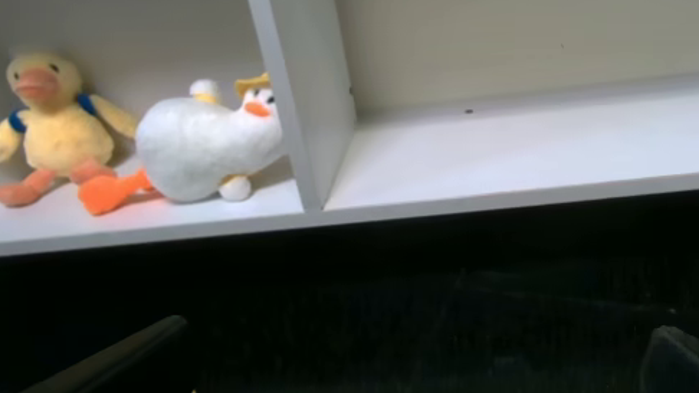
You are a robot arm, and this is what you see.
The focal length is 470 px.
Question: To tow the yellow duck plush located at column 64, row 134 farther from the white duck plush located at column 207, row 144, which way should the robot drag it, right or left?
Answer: left

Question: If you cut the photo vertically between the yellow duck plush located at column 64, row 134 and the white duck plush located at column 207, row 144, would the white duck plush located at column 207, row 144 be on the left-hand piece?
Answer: no

